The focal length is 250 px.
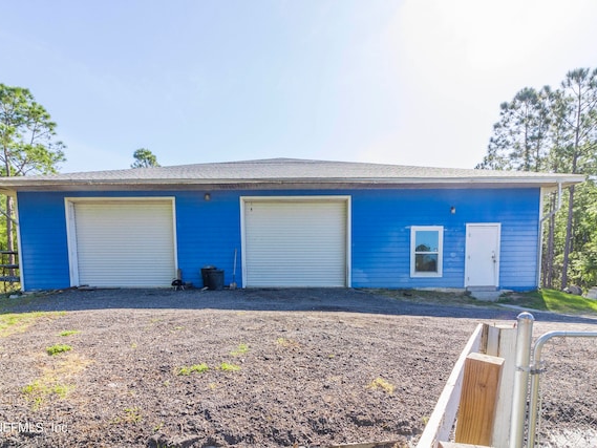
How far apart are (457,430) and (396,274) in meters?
6.26

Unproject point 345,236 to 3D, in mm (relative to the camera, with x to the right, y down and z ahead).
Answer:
(1330, 365, 7348)

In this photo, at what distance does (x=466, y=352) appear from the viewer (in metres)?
1.51

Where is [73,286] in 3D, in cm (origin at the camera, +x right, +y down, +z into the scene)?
(-628, 176, 677)

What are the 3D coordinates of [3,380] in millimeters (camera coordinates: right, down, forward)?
(-2794, 1480, 2263)

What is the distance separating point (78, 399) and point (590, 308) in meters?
9.73

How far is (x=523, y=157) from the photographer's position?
1737 cm

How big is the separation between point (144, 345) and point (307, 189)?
5.16 m

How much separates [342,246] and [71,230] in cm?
762

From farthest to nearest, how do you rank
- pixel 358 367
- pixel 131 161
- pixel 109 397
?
pixel 131 161 > pixel 358 367 > pixel 109 397

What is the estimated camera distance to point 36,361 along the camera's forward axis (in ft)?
8.69

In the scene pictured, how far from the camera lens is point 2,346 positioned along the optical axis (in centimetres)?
303

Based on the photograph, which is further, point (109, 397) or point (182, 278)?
point (182, 278)

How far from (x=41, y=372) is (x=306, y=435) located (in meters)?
2.70

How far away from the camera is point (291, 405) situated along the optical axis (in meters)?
2.05

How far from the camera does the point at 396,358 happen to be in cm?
291

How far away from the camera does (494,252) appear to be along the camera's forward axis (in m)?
7.20

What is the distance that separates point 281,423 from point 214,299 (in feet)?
13.7

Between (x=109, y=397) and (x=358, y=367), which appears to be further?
(x=358, y=367)

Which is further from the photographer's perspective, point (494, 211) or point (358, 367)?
point (494, 211)

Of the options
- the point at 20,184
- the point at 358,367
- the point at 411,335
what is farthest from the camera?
the point at 20,184

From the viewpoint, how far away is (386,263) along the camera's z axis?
23.7 feet

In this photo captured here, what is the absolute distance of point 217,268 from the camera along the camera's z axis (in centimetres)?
705
